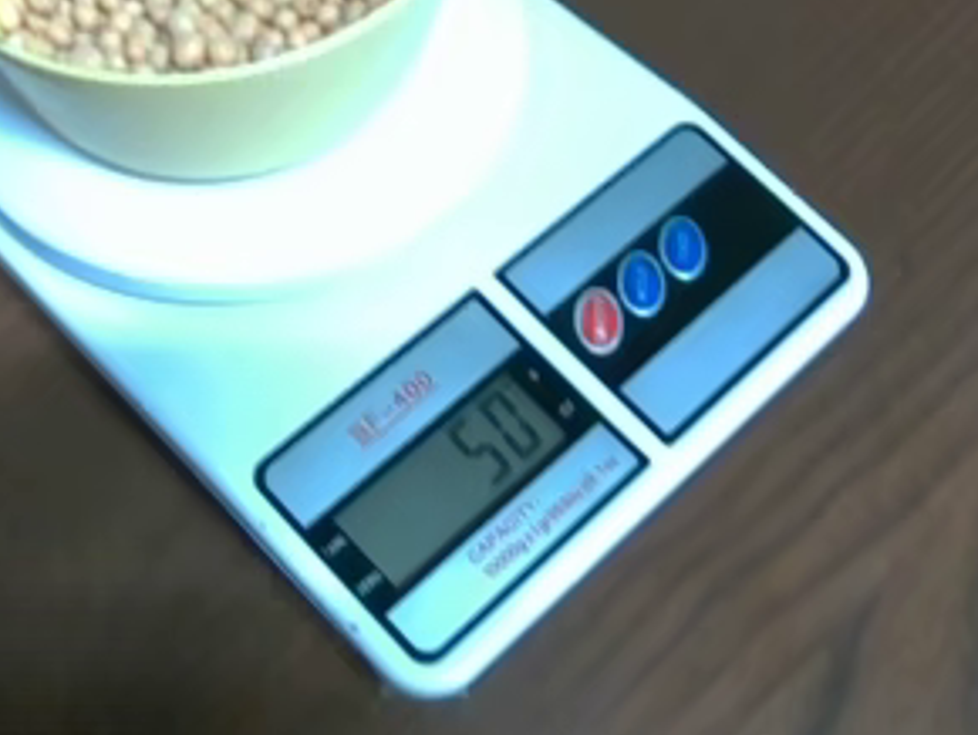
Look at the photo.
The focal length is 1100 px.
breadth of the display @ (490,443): 2.1 cm
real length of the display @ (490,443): 5.0 cm
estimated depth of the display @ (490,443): 23.5 cm
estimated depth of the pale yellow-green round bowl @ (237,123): 21.3 cm
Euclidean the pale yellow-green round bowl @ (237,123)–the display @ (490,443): 8.3 cm
